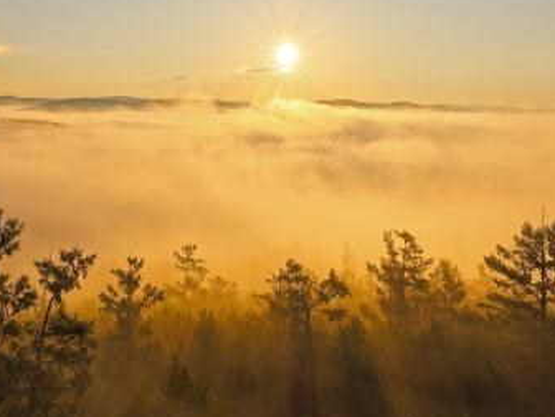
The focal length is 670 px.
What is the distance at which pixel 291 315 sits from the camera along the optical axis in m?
77.2

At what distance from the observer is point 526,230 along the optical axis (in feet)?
224

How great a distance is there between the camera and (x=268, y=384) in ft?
211

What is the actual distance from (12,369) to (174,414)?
16301 millimetres

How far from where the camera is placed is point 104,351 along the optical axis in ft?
257

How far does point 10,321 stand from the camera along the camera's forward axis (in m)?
43.3

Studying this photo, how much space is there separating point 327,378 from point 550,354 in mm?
22830

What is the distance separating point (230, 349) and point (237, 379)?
10.1 metres

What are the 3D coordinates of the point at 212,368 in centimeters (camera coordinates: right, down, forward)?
(-680, 1719, 6995)

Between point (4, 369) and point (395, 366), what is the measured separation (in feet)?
131

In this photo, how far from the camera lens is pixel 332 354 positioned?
6925 centimetres

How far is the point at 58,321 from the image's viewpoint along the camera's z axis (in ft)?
144

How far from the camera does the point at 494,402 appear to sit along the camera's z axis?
5926 centimetres

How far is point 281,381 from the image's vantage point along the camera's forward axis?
64.8 metres

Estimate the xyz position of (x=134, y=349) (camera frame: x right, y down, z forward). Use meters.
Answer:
(-16.47, 16.77, 77.21)

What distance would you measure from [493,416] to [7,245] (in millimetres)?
42063

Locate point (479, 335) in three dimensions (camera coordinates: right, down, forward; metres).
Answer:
(24.02, 15.28, 77.19)
